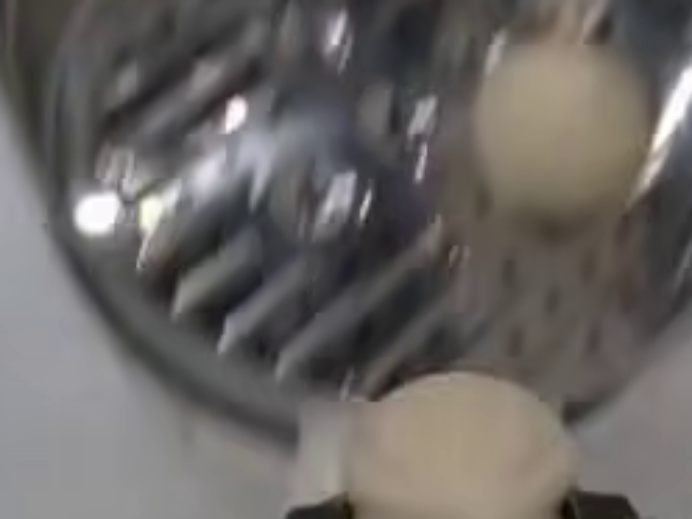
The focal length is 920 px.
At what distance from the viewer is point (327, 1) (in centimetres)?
41.8

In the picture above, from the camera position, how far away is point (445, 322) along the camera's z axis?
1.206ft

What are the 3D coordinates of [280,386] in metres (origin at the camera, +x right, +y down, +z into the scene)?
(-0.023, 0.046, 0.336)

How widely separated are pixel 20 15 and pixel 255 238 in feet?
0.379

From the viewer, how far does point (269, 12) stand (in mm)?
413

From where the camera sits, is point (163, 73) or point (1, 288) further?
point (1, 288)

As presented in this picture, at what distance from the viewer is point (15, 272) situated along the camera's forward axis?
1.691ft

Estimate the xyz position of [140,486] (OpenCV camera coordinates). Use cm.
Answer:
(-10.5, 11.8, 47.7)

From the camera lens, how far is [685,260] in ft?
1.123

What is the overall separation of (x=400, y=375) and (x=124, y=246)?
0.117 meters

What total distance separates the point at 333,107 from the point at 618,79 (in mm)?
119

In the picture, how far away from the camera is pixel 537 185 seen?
14.67 inches

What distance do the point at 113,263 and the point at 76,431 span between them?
167mm

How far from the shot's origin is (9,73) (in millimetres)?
321

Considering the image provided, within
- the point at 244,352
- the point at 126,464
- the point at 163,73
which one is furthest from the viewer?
the point at 126,464

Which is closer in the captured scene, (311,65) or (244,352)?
(244,352)

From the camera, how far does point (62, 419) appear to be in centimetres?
48.6

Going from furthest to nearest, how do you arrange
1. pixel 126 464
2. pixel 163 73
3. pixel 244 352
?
pixel 126 464 → pixel 163 73 → pixel 244 352

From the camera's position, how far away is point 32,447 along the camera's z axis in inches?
18.83

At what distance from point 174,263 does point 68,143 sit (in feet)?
0.207

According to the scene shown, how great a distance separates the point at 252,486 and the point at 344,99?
0.212 meters

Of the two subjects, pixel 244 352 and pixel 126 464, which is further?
pixel 126 464

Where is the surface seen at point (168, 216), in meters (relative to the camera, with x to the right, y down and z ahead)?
(-0.069, -0.017, 0.371)
